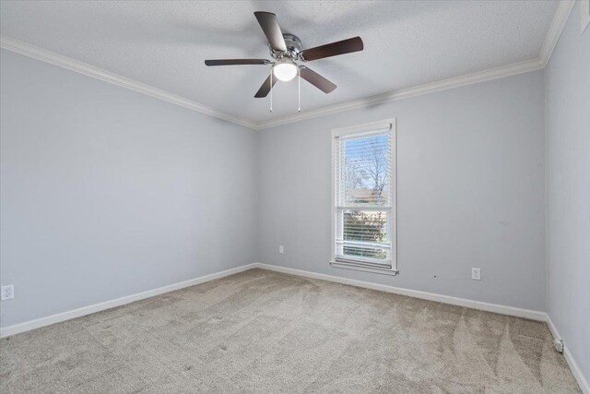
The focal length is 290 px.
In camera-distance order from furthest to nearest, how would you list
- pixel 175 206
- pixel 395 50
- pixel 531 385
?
pixel 175 206, pixel 395 50, pixel 531 385

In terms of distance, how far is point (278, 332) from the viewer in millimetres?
2512

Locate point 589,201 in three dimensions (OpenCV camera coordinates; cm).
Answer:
(172, 3, 167)

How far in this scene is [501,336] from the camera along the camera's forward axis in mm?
2412

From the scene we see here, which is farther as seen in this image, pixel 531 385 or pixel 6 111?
pixel 6 111

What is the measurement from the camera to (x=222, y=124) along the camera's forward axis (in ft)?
14.4

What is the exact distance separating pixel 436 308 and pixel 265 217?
2847 mm

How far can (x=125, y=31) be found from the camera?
7.64ft

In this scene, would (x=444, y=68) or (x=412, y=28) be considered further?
(x=444, y=68)

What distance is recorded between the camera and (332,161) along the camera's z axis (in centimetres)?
412

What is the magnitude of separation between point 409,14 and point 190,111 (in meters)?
2.93

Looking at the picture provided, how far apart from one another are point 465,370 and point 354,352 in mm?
741

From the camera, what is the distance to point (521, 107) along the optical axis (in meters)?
2.85

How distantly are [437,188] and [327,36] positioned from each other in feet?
6.79

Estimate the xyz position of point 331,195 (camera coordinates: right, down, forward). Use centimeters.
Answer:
(53, -3, 412)

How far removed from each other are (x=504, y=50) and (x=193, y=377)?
3659mm

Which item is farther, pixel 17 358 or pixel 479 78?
pixel 479 78

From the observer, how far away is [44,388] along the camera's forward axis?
5.80 feet

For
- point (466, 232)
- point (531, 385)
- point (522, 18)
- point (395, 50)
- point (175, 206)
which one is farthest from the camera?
point (175, 206)

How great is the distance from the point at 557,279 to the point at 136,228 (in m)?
4.13

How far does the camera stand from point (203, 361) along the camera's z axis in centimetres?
206

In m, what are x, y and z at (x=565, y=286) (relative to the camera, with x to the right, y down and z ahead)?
(2.02, 0.67, 2.13)

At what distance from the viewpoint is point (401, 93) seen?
3521mm
